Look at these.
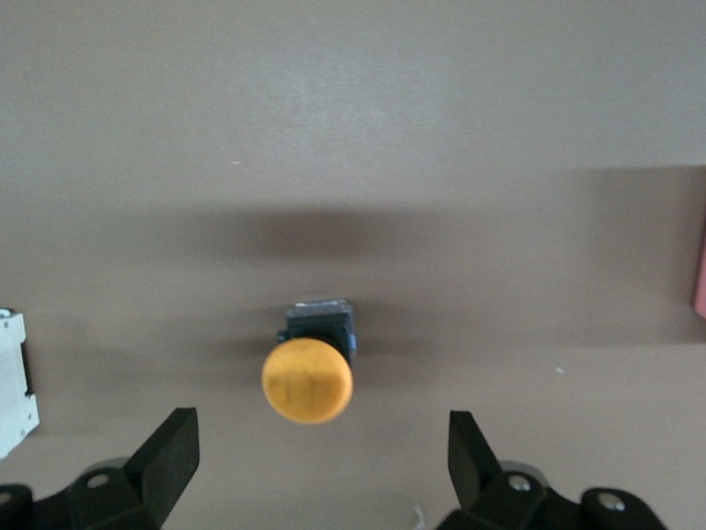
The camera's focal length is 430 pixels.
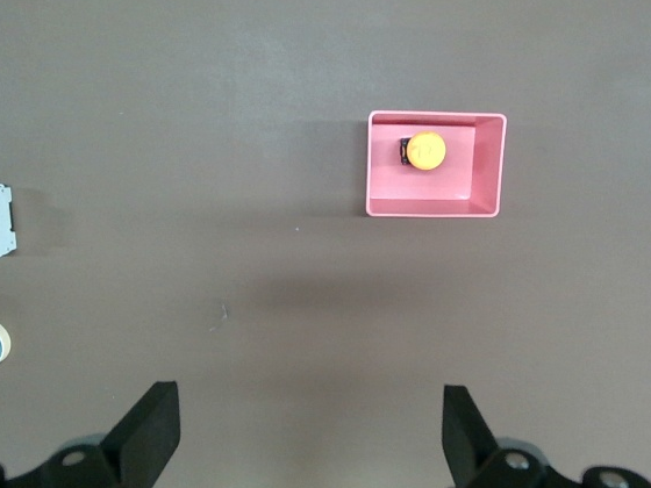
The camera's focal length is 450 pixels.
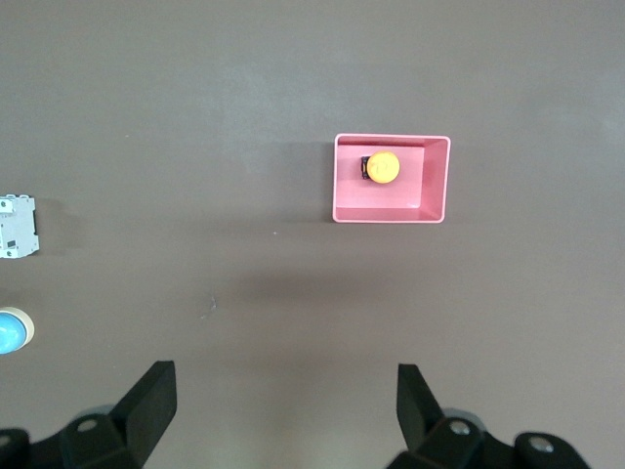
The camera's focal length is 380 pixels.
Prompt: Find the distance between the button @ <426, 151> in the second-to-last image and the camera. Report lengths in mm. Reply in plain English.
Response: About 447 millimetres from the camera.

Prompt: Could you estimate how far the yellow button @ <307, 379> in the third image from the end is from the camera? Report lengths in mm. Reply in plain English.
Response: Depth: 183 millimetres.

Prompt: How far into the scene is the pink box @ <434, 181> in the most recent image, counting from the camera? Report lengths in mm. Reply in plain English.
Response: Somewhere near 506 millimetres.

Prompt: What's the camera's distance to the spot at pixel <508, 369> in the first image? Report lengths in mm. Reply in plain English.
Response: It's 274 millimetres away.

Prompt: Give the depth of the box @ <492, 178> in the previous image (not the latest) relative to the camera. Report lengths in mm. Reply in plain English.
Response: Somewhere near 485 millimetres.

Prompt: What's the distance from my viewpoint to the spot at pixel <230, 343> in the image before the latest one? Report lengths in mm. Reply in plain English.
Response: The depth is 579 millimetres.

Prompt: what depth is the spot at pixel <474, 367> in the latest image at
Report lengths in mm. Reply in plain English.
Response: The camera is 614 millimetres from the spot at pixel <474, 367> in the latest image.

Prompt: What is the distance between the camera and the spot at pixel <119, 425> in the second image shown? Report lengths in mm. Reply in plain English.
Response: 125 millimetres or so.

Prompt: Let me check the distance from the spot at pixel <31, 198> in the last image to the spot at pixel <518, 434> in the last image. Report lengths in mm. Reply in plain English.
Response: I'd say 845 millimetres.

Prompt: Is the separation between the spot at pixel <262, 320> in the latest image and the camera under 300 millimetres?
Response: No.

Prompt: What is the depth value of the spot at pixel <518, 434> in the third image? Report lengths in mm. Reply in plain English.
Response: It's about 646 millimetres away.

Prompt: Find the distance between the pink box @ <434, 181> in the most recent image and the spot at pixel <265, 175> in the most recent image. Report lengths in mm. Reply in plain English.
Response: 231 millimetres or so.

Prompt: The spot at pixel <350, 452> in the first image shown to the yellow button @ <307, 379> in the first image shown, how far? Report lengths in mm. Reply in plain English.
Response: Roughly 124 millimetres in a straight line.

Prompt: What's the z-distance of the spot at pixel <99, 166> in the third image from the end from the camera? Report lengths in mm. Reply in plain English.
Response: It's 235 millimetres away.

